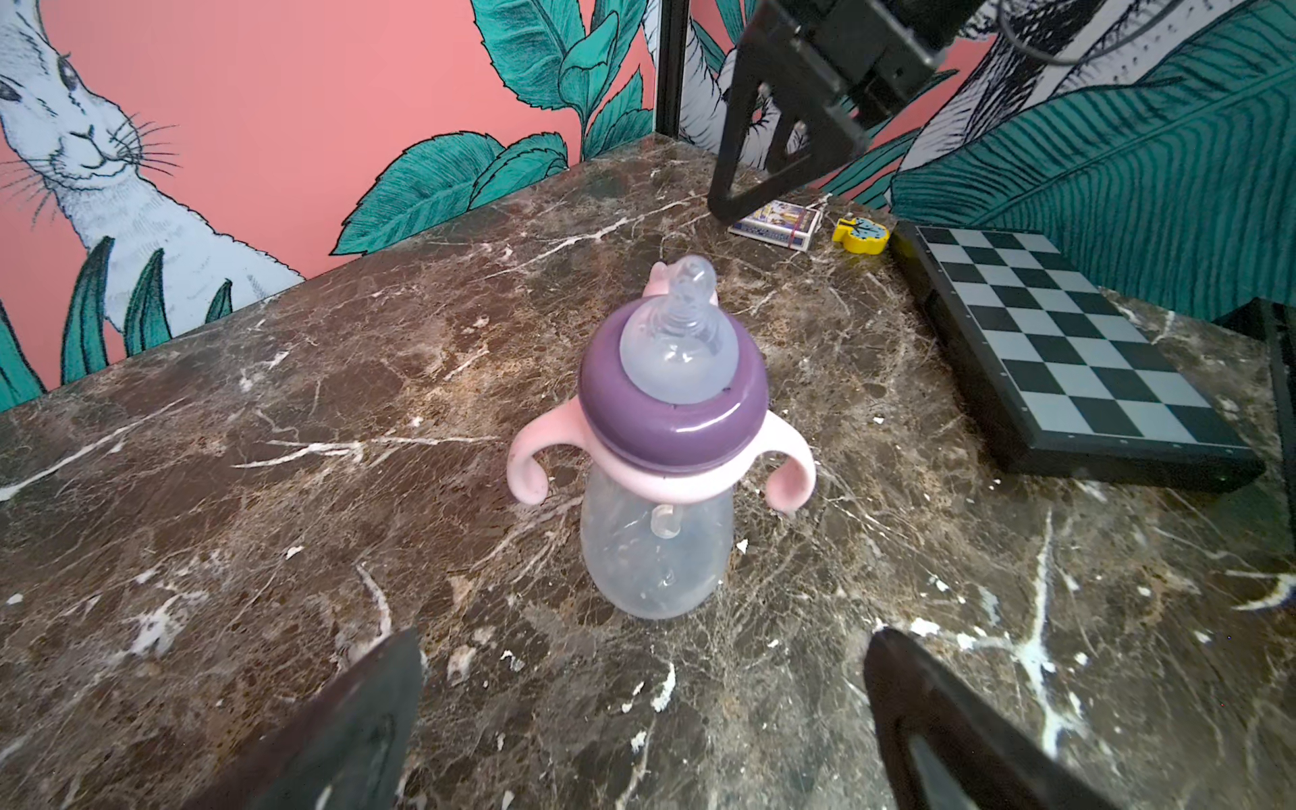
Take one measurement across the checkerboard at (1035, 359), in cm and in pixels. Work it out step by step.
True size ≈ 29.0 cm
Edges: (903, 222), (1154, 483)
Size in pixels = √((1154 − 903)² + (483 − 222)²) = 362 px
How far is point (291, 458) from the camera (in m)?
0.303
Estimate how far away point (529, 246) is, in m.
0.484
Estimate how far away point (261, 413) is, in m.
0.327
